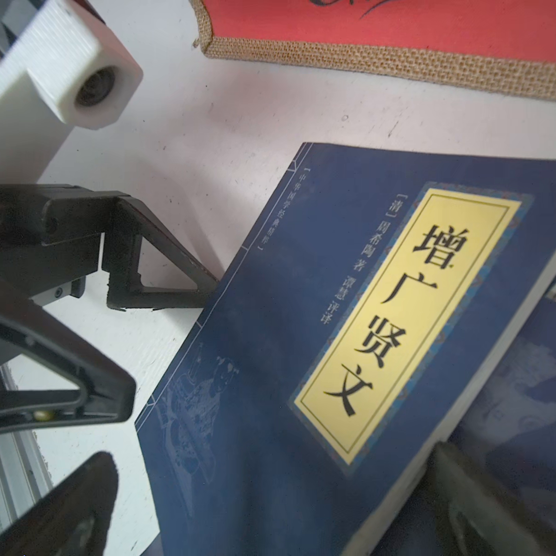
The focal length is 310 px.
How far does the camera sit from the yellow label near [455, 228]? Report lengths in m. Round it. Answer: 0.10 m
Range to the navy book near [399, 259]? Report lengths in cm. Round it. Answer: 11 cm
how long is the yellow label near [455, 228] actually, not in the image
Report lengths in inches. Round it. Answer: 4 in
